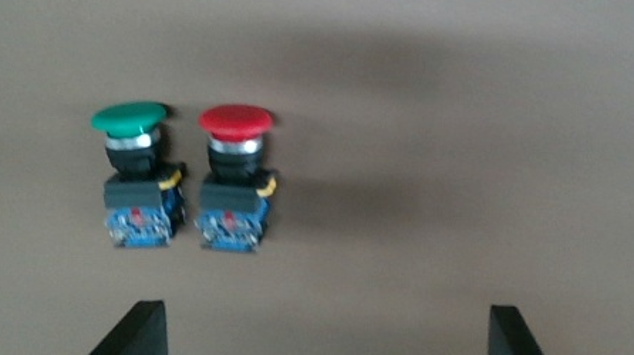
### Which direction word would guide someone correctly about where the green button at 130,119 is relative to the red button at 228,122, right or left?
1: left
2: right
1

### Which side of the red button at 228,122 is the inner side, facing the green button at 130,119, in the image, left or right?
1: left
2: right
1

